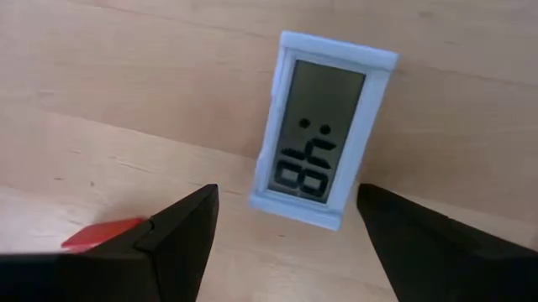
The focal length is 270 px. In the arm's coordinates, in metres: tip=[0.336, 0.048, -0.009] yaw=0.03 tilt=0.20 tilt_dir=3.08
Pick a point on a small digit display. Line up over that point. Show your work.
Small digit display: pixel (324, 143)
Spot straight below the gripper: (294, 195)
Error right in the image ≈ 0.010 m
Error up in the image ≈ 0.025 m
Image right, in the arm's axes = (cos(yaw), sin(yaw)) = (cos(0.03), sin(0.03)) = (1.000, 0.030)
Image up, in the arm's axes = (-sin(yaw), cos(yaw)) = (-0.030, 1.000)
Move = error right × image right + error up × image up = 0.010 × (1.000, 0.030) + 0.025 × (-0.030, 1.000) = (0.009, 0.025) m
New position = tip + move = (0.336, 0.048) + (0.009, 0.025) = (0.345, 0.073) m
Distance to move = √(0.009² + 0.025²) = 0.027 m
Lined up before the move (within 0.02 m)? 0.027 ≥ 0.02, so no
